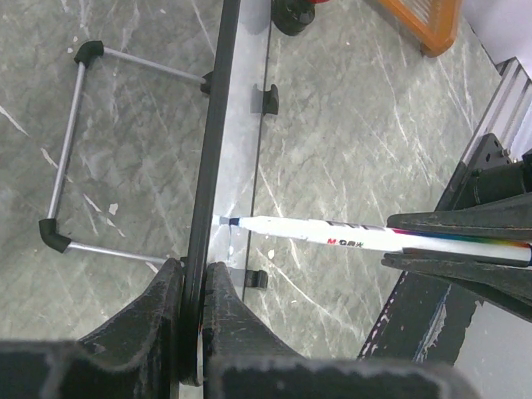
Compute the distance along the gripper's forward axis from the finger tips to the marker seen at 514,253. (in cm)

1.6 centimeters

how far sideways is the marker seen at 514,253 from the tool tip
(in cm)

12.4 centimeters to the right

